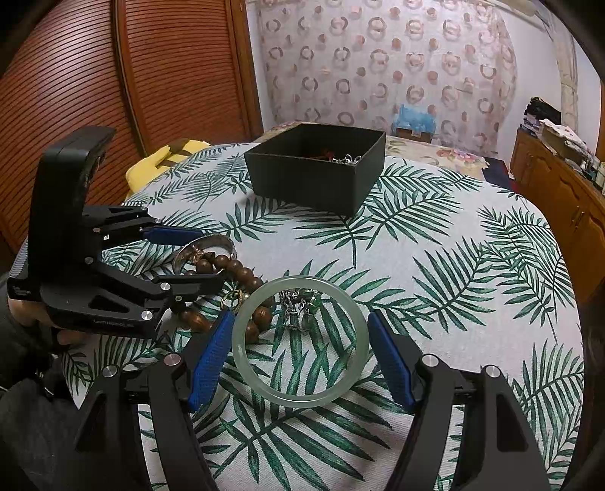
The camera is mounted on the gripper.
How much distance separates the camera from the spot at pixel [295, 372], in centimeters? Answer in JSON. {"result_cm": 12.6}
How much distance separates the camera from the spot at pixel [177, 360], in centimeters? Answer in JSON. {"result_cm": 6.9}
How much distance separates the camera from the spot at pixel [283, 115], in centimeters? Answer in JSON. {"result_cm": 203.4}
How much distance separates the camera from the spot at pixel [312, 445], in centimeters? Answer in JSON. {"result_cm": 9.4}
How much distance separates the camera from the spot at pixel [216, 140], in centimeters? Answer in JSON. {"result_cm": 108.5}
